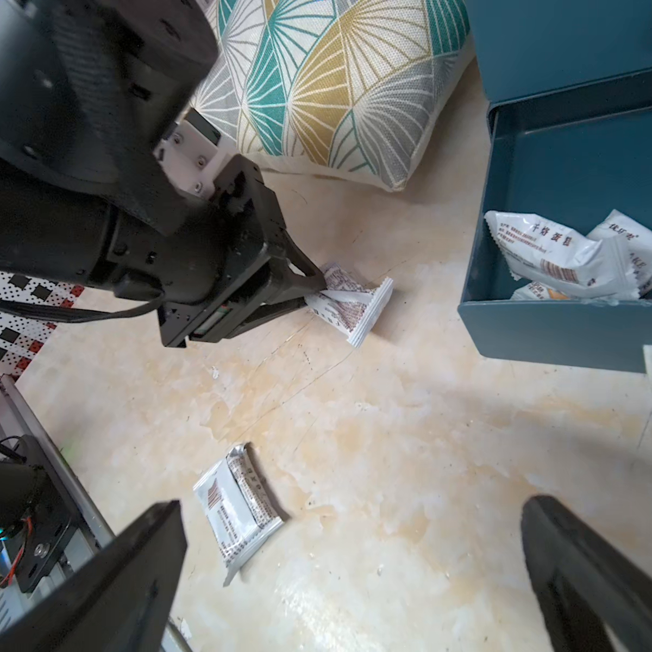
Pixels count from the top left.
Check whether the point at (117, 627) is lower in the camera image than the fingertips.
Yes
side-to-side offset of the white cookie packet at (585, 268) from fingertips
Right: 12.0 cm
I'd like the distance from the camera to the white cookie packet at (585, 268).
18.6 cm
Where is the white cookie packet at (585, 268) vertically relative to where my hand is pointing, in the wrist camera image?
Up: 2.7 cm
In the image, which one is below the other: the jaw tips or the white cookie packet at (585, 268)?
The jaw tips
